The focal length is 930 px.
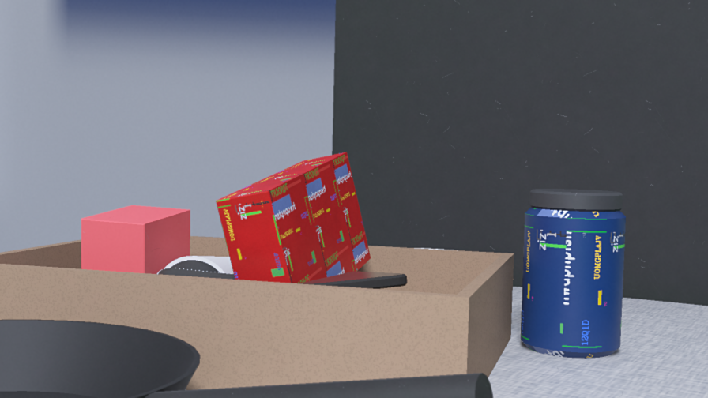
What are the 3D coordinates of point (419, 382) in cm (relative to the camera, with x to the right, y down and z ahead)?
(2.7, 7.5, 37.8)

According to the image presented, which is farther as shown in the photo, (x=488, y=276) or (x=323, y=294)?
(x=488, y=276)

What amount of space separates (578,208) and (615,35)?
1.437ft

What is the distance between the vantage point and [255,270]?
2.070ft

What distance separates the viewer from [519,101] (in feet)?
3.82

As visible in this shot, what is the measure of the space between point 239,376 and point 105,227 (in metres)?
0.20

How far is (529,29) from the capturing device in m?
1.16

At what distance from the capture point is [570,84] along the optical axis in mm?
1132

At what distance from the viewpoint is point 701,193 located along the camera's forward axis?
1063 mm

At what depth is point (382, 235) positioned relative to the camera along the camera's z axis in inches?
49.89

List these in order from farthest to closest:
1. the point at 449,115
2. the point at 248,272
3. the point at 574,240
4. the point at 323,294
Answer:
the point at 449,115, the point at 574,240, the point at 248,272, the point at 323,294

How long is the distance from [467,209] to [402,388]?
2.750 feet

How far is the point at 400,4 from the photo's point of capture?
124.1 centimetres

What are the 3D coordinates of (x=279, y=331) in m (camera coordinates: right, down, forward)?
(-0.048, 0.086, 0.601)

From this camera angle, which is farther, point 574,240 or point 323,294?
point 574,240

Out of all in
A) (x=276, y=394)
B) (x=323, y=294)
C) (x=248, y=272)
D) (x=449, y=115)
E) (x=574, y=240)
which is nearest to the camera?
(x=276, y=394)

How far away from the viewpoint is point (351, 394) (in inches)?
15.28

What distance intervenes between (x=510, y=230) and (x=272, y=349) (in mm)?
629

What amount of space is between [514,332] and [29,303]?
16.73 inches

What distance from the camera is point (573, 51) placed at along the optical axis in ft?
3.71

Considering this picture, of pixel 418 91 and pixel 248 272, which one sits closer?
pixel 248 272

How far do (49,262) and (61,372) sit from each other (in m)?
0.20

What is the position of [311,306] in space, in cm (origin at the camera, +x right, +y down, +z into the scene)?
(-2.7, 6.8, 59.4)
